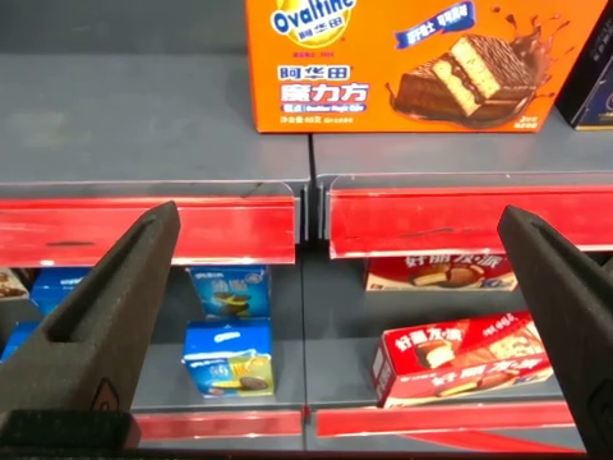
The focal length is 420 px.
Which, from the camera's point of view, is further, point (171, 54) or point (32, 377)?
point (171, 54)

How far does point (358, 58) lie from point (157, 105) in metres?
0.14

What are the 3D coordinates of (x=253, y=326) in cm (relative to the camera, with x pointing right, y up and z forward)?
(-6.1, -11.1, 48.0)

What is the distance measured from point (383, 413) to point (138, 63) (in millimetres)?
482

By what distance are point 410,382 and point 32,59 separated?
0.47 meters

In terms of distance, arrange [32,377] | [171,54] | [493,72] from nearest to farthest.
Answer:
[32,377]
[493,72]
[171,54]

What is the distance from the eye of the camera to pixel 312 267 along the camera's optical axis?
655 mm

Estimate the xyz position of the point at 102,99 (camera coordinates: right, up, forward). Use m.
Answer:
(-0.138, 0.089, 0.283)

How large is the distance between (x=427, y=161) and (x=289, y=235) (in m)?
0.09

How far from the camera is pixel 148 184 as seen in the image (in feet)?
0.77

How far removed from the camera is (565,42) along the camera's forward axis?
213 millimetres

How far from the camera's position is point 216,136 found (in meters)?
0.26

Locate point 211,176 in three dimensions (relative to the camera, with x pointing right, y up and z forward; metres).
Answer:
(-0.054, 0.030, 0.237)

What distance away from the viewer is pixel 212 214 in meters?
0.24

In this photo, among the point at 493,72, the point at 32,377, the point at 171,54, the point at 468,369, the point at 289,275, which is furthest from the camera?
the point at 289,275

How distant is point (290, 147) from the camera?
0.825 ft

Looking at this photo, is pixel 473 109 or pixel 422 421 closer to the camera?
pixel 473 109

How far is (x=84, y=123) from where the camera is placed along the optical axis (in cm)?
26.7

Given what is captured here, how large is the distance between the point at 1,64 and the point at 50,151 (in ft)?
0.39

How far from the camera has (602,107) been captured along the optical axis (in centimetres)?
24.9

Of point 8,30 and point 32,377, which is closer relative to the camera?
point 32,377

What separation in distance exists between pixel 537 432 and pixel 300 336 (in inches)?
13.24

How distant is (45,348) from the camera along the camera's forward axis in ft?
0.24
